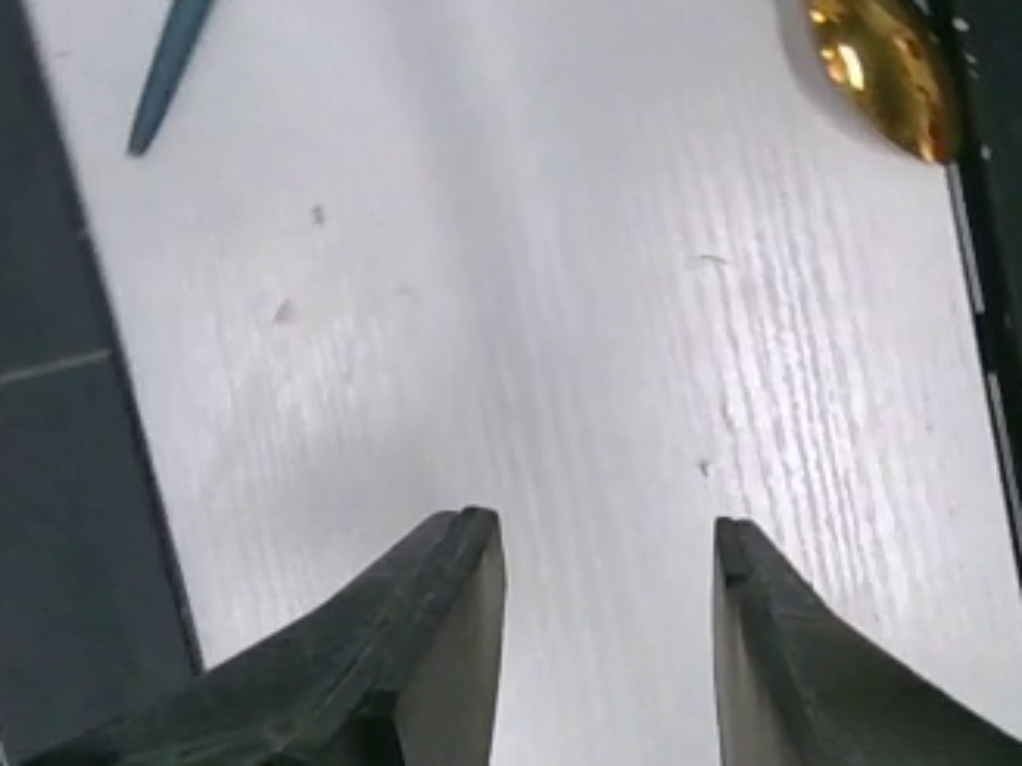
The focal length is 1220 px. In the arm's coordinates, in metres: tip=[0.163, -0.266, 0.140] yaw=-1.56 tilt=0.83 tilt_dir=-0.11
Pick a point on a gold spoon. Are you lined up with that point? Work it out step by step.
Gold spoon: at (870, 32)
Spot straight below the gripper: (552, 429)
Offset right in the picture ≈ 0.072 m
Offset up in the picture ≈ 0.091 m
Picture right, in the arm's axes = (cos(yaw), sin(yaw)) = (cos(-1.56), sin(-1.56)) = (0.011, -1.000)
Picture up, in the arm's axes = (-sin(yaw), cos(yaw)) = (1.000, 0.011)
Move = offset right × picture right + offset up × picture up = 0.072 × (0.011, -1.000) + 0.091 × (1.000, 0.011) = (0.092, -0.071) m
Goal = tip + move = (0.163, -0.266) + (0.092, -0.071) = (0.255, -0.337) m
Length of the move = √(0.092² + (-0.071)²) = 0.116 m
Lined up (within 0.02 m)? 0.116 ≥ 0.02, so no
